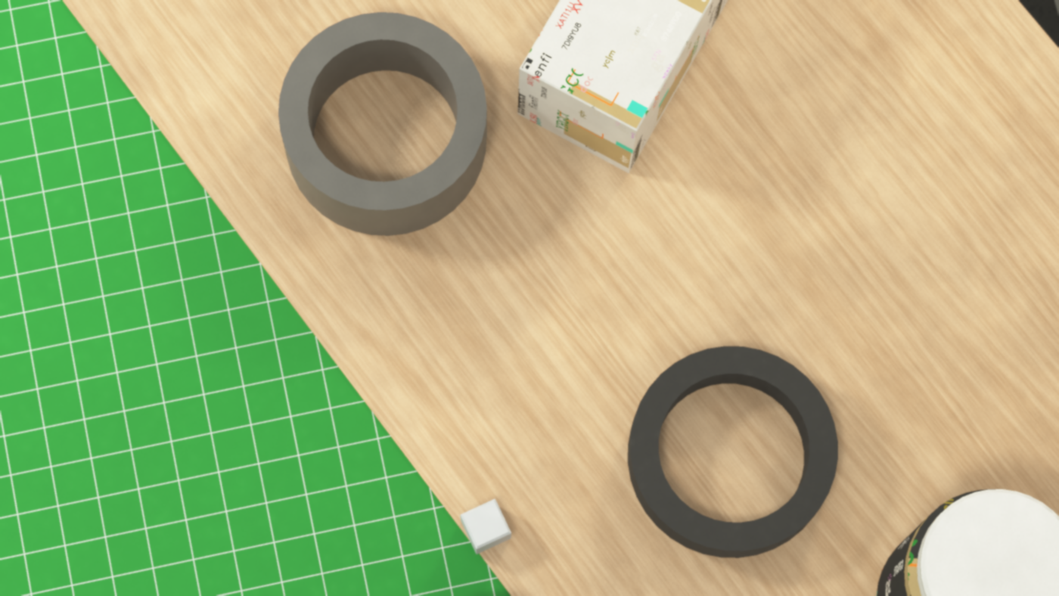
The camera sees the cube near (486,526) at a depth of 4.2 feet.
The camera sees pixel (366,380) at a depth of 4.3 feet.
The camera sees pixel (583,38) at a depth of 4.2 feet.
The camera sees pixel (462,162) at a depth of 4.3 feet.
The camera sees pixel (207,198) at a depth of 4.4 feet.
The camera sees pixel (293,147) at a depth of 4.3 feet.
The 3D distance between the cube near (486,526) and pixel (67,395) comes to 0.7 feet.
Pixel (328,60) appears at a camera distance of 4.3 feet.
